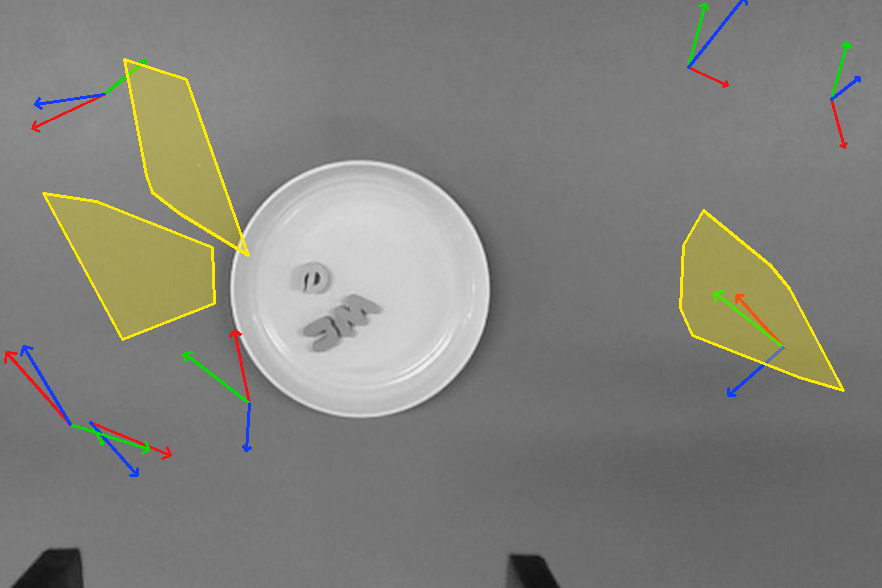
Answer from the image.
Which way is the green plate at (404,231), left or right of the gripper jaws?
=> Pretty sure it's right.
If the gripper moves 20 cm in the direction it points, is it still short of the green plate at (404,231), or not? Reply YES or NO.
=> YES
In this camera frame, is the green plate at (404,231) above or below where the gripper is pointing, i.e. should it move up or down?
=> I'd say up.
